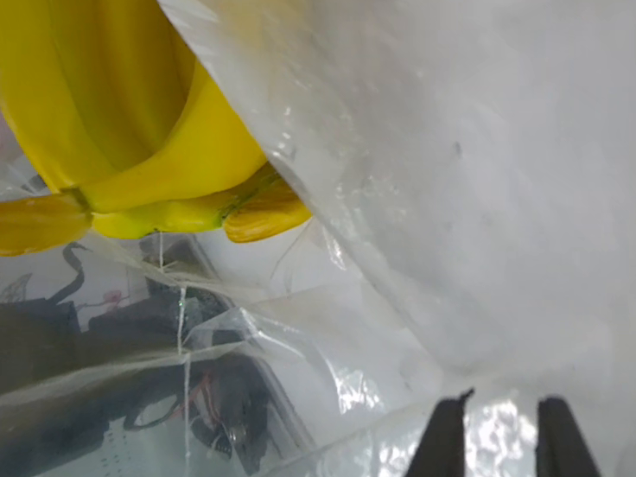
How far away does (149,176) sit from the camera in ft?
0.680

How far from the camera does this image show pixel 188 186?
20.9 centimetres

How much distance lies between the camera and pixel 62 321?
43.2 centimetres

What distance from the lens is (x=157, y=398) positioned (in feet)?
1.536

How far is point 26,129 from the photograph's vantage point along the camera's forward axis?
0.233 meters

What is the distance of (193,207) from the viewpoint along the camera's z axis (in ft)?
0.727
